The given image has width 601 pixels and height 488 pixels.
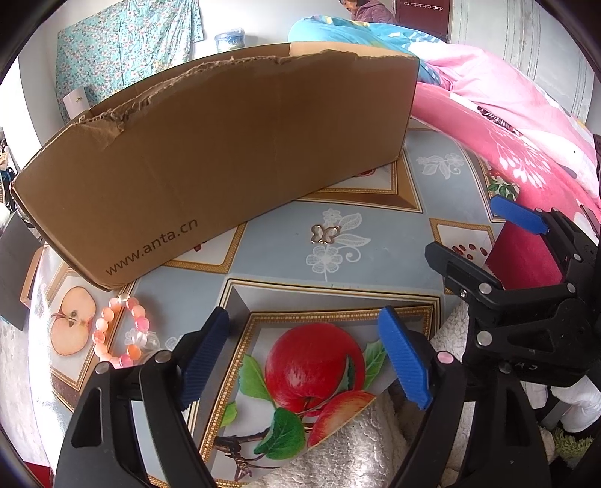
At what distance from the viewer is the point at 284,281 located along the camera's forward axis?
13.5 centimetres

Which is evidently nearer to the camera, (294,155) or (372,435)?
(372,435)

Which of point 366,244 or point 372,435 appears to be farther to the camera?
point 366,244

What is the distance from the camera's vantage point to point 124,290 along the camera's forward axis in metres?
0.13

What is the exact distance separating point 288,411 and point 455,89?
0.70 metres

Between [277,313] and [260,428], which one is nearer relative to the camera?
[260,428]

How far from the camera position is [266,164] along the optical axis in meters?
0.14

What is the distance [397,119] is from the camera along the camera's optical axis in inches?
6.54

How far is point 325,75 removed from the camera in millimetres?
106

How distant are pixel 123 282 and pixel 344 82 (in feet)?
0.67

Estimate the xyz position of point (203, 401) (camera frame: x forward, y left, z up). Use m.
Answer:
(0.093, 0.050, -0.076)

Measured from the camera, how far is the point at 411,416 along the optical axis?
88 mm

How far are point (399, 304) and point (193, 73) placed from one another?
6.33 inches

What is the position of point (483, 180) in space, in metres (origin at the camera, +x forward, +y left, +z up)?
(0.174, -0.187, 0.075)

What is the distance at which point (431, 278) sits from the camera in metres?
0.13

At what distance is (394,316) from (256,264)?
87 mm

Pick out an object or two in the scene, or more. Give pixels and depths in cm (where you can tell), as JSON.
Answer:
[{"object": "brown cardboard box", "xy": [224, 149], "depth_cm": 11.3}, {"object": "gold butterfly ornament", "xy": [325, 233], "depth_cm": 15.6}, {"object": "patterned tablecloth", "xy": [376, 263], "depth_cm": 14.0}, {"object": "pink bead bracelet", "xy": [120, 330]}]

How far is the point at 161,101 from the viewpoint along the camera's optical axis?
73 millimetres
